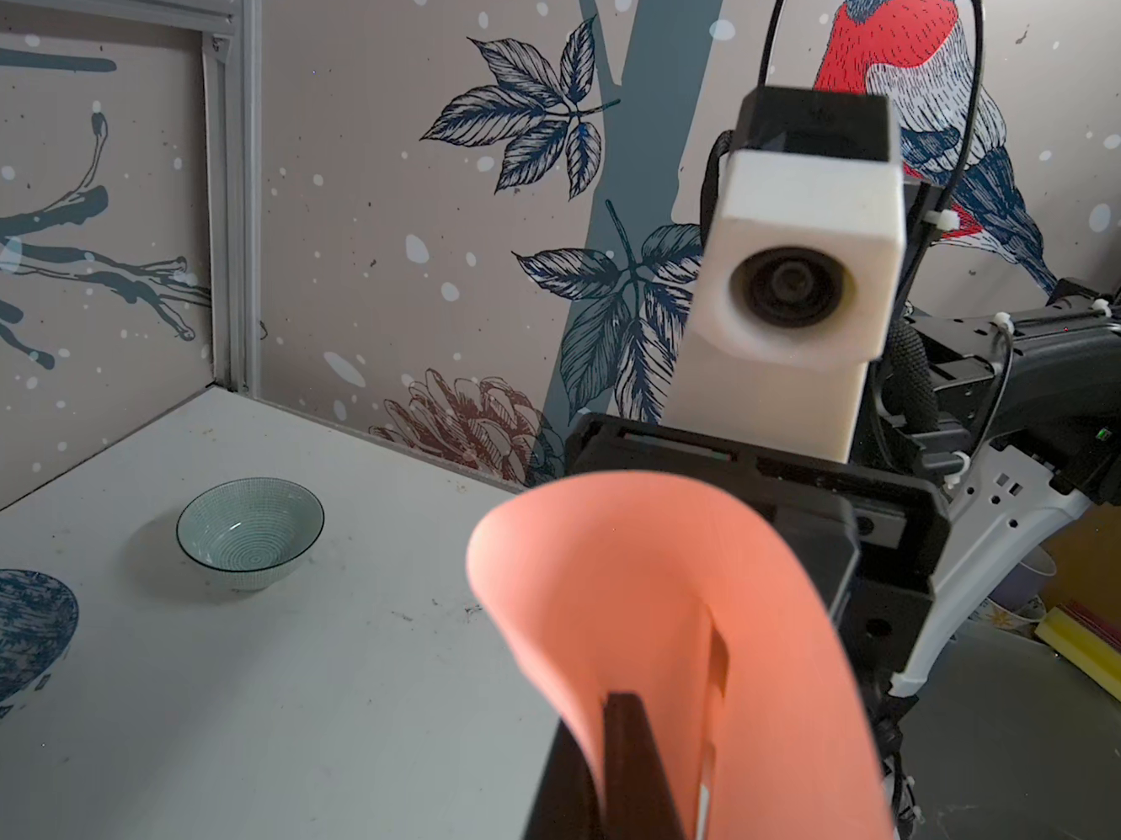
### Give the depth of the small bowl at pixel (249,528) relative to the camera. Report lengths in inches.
21.5 in.

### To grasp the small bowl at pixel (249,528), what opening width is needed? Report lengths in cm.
Best guess: 10.4 cm.

